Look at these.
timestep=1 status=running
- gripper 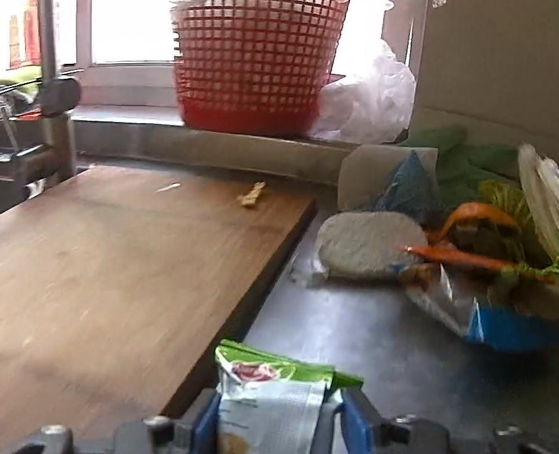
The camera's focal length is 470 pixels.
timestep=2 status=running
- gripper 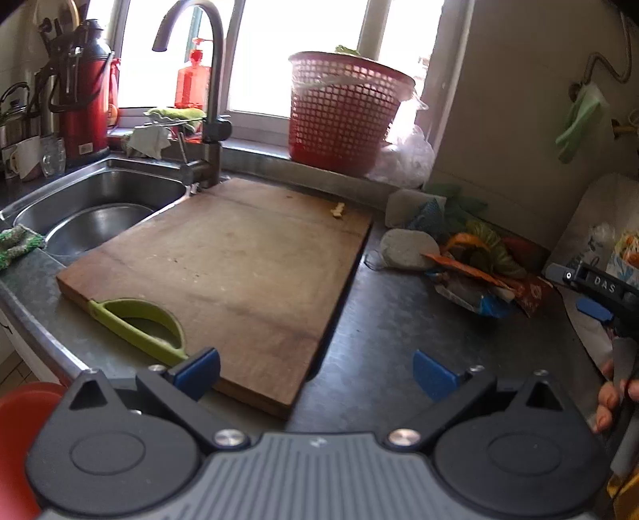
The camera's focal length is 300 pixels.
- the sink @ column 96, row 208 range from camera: 54 centimeters.
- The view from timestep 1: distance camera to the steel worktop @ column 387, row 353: 27 centimeters.
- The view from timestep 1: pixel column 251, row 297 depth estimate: 30 centimeters.
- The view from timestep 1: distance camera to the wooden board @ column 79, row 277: 29 centimeters.
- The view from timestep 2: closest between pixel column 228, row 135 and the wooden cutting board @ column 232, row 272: The wooden cutting board @ column 232, row 272.
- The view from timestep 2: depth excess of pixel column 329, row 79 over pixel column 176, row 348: 19 centimeters.
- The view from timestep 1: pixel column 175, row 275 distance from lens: 30 centimeters.
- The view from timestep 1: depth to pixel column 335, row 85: 51 centimeters.
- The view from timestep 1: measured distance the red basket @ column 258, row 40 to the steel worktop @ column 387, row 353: 34 centimeters.
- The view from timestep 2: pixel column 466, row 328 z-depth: 31 centimeters.
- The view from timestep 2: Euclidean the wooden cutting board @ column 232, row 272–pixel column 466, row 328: 26 centimeters.
